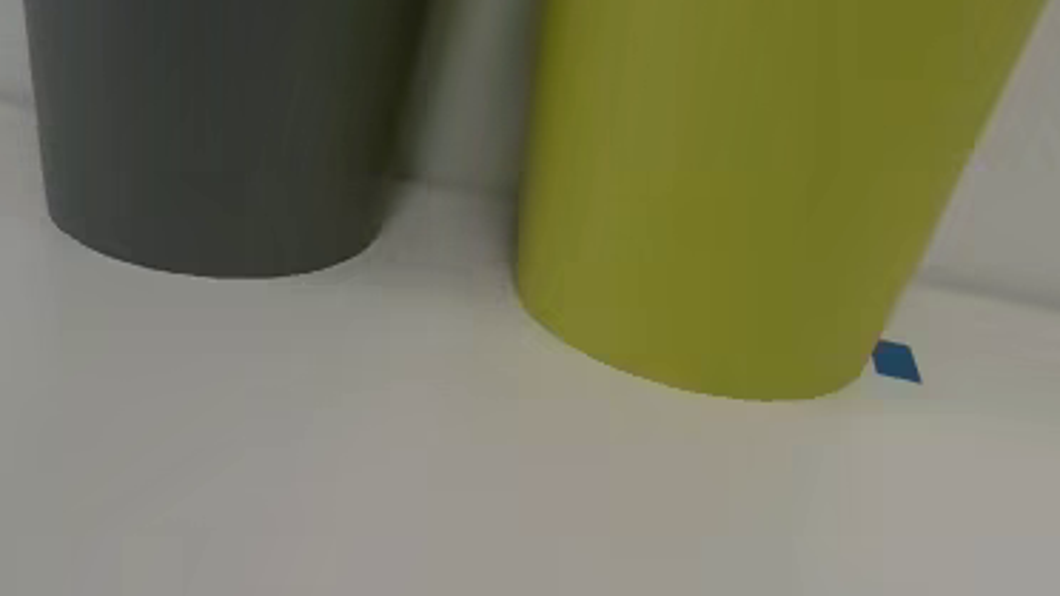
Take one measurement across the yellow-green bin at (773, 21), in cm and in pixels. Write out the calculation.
Real span ~ 16.5 cm
Opposite edges: (543, 32), (1008, 76)
Span in the image = sqrt((1008 - 543)**2 + (76 - 32)**2) = 467 px
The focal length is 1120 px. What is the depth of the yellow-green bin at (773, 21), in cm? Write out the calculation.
Distance = focal length * real span / span in the image = 1120 * 16.5 / 467 = 39.6 cm
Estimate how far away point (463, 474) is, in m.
0.365
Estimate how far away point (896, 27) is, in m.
0.355
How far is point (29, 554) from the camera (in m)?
0.302
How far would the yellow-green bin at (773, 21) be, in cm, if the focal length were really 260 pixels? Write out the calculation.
Distance = focal length * real span / span in the image = 260 * 16.5 / 467 = 9.2 cm
